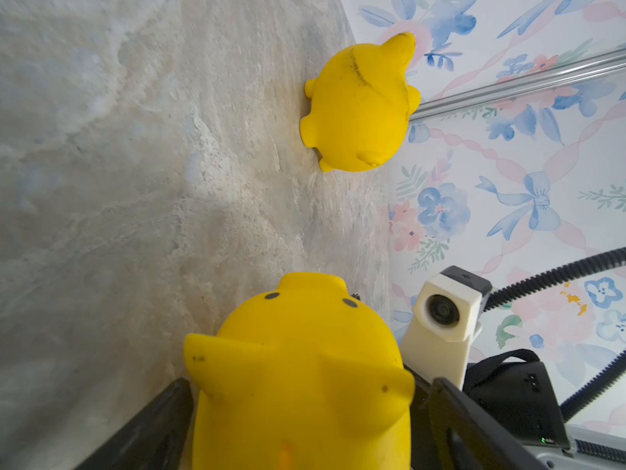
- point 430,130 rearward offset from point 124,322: 26.2 in
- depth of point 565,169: 24.7 in
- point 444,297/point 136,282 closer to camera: point 136,282
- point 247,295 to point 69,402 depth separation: 3.4 in
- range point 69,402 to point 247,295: 3.8 in
